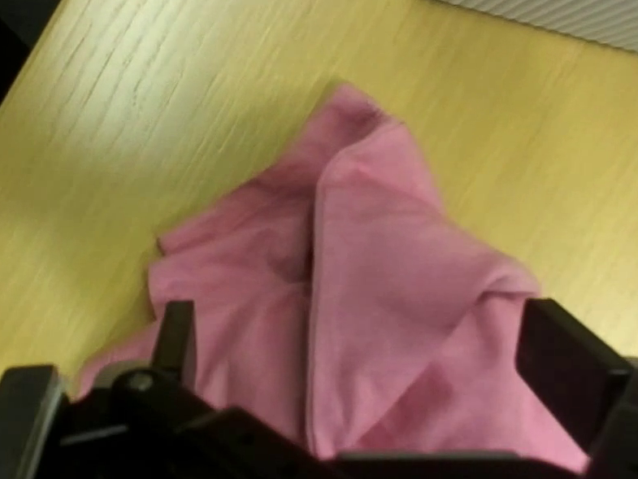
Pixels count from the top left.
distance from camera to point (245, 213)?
24.0 cm
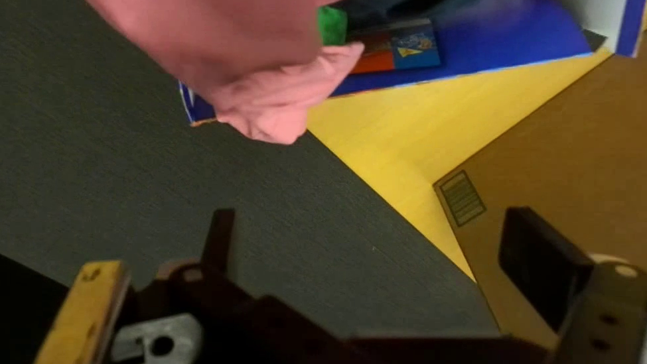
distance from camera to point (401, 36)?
31.2 cm
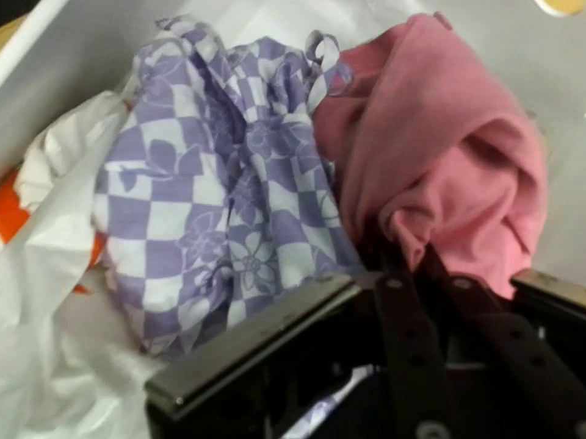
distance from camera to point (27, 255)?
16.9 cm
